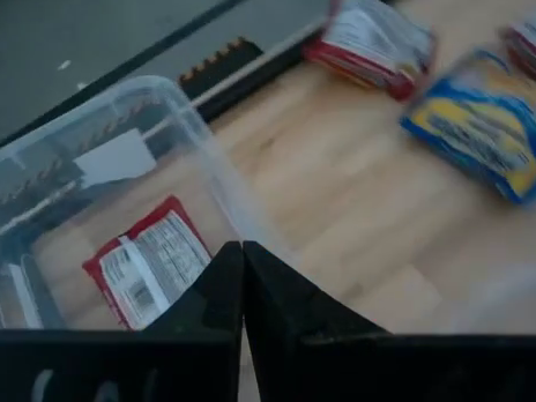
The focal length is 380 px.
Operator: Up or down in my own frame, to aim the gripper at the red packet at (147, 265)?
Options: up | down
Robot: down
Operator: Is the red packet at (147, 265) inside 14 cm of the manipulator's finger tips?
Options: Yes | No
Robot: No
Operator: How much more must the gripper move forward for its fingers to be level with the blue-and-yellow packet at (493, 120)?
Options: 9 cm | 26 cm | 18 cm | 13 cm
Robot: 26 cm
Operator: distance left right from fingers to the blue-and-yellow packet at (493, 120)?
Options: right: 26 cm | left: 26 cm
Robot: right: 26 cm
